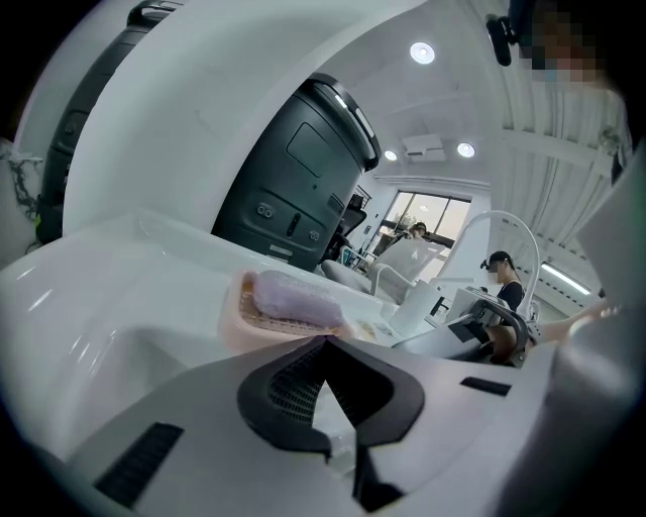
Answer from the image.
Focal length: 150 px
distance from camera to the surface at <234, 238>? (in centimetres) 42.6
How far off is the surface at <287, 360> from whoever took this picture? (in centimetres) 7.1
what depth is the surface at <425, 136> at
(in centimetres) 337.7
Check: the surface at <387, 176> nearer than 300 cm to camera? No
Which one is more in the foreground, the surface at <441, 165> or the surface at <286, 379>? surface at <286, 379>
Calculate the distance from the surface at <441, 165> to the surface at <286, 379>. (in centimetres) 651.3
